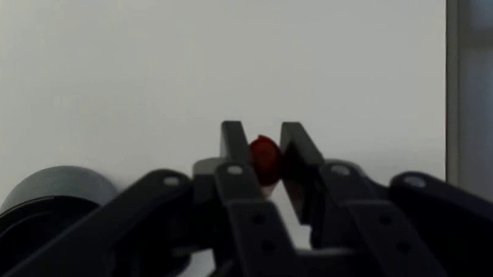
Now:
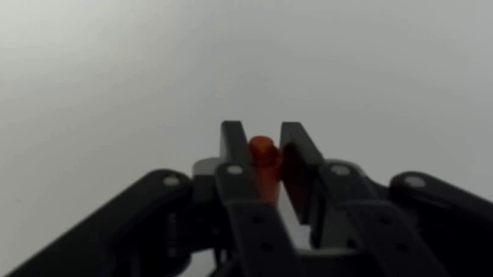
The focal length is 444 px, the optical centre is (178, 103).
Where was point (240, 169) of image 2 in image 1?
on the gripper
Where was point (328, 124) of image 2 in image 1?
out of view
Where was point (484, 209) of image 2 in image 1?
on the gripper
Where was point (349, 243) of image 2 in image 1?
on the gripper
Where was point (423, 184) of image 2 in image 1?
on the gripper
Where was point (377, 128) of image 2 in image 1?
out of view
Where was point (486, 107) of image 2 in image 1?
out of view
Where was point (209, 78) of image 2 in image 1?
out of view
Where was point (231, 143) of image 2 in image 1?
on the gripper
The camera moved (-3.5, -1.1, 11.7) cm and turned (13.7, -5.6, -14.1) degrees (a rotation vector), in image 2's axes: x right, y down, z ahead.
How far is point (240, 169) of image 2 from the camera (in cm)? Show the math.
Match in image 1: it moves with the camera, so can't triangulate
Depth by eye: about 12.8 cm
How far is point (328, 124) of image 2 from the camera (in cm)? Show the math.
Match in image 1: out of view, so can't triangulate
Depth by eye: about 23.9 cm
